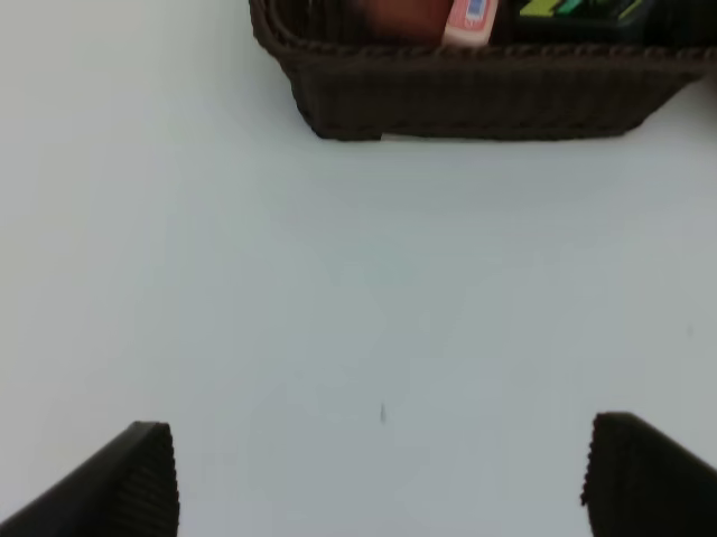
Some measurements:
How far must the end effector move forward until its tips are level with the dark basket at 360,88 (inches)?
Something like 12.2 inches.

